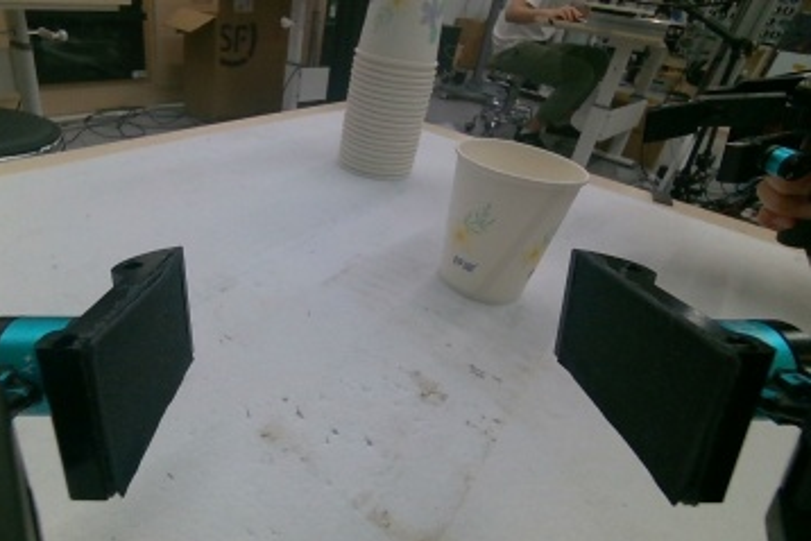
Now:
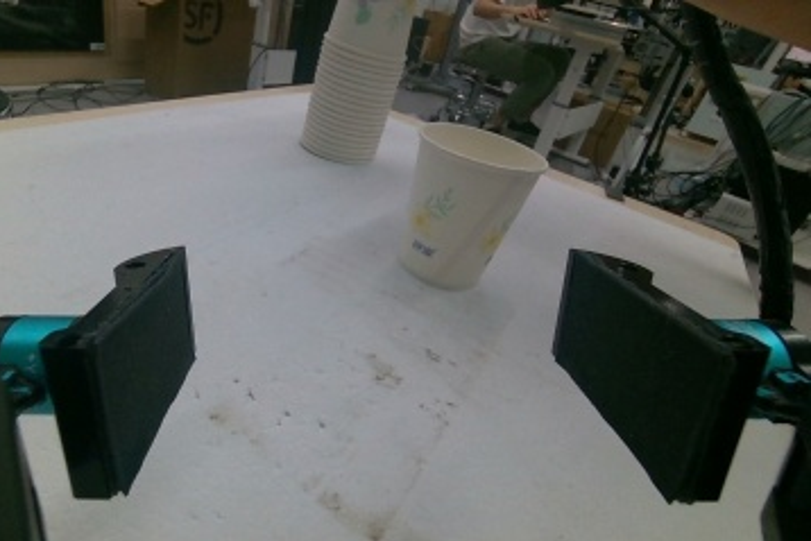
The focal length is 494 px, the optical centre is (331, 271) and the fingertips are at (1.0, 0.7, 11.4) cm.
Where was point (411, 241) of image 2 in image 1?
[451, 256]
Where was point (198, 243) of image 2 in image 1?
[242, 265]
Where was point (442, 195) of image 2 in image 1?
[481, 211]
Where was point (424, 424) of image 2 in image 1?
[471, 441]
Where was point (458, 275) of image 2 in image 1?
[501, 289]
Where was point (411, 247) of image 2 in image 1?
[451, 263]
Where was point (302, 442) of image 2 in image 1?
[350, 459]
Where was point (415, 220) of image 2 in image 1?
[455, 236]
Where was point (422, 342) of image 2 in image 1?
[466, 358]
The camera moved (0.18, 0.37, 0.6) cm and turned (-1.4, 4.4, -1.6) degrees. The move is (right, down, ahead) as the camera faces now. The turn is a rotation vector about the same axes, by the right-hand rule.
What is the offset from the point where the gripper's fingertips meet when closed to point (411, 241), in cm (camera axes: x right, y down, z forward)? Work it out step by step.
Same point in image 1: (451, 256)
Lens distortion: small
Without the rotation = (451, 256) rotated by (1.4, -4.4, 1.6) degrees = (412, 247)
Parallax in y = 247 − 241 = 6 px, too small to triangulate
Estimated depth ≈ 29.1 cm
Right of the camera = (x − centre x) × depth / focal length = (411 − 331) × 29.1 / 494 = 4.7 cm
Down from the camera = (y − centre y) × depth / focal length = (241 − 271) × 29.1 / 494 = -1.8 cm
From the fingertips = (right, down, depth) − fingertips = (4.7, -1.8, 29.1) − (1.0, 0.7, 11.4) = (3.7, -2.5, 17.7) cm
Between the fingers? no
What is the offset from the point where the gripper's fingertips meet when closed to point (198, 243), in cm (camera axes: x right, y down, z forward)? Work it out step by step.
Same point in image 1: (242, 265)
Lens distortion: small
Without the rotation = (242, 265) rotated by (1.4, -4.4, 1.6) degrees = (203, 250)
Parallax in y = 250 − 243 = 7 px, too small to triangulate
Estimated depth ≈ 28.2 cm
Right of the camera = (x − centre x) × depth / focal length = (198 − 331) × 28.2 / 494 = -7.6 cm
Down from the camera = (y − centre y) × depth / focal length = (243 − 271) × 28.2 / 494 = -1.6 cm
From the fingertips = (right, down, depth) − fingertips = (-7.6, -1.6, 28.2) − (1.0, 0.7, 11.4) = (-8.6, -2.3, 16.8) cm
Between the fingers? no
